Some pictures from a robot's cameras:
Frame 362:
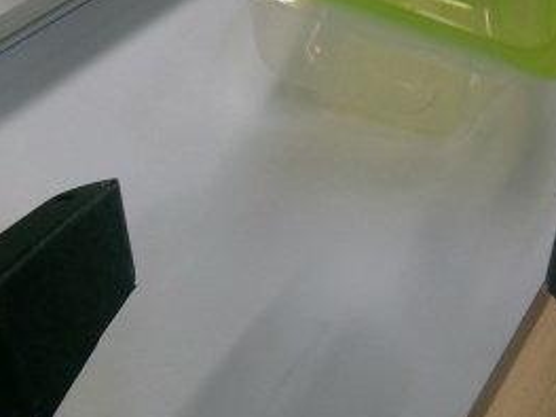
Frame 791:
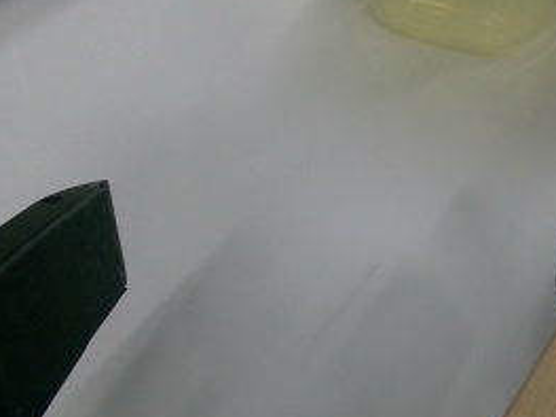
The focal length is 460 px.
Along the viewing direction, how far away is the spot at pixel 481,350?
about 11.2 centimeters
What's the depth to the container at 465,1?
about 16.7 centimeters
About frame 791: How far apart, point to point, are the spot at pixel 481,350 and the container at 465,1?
about 12.7 centimeters
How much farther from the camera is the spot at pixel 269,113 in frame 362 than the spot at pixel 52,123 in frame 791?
4.3 centimeters
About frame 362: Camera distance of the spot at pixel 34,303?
about 7.1 centimeters
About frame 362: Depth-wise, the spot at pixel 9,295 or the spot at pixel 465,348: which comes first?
the spot at pixel 9,295
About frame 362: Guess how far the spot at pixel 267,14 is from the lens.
about 23.0 centimeters
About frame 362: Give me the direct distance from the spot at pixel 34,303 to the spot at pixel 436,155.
about 14.4 centimeters
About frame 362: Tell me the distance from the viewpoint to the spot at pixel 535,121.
about 17.7 centimeters
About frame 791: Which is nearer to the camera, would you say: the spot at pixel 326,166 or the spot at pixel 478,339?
the spot at pixel 478,339
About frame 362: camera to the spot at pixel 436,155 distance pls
about 17.2 centimeters
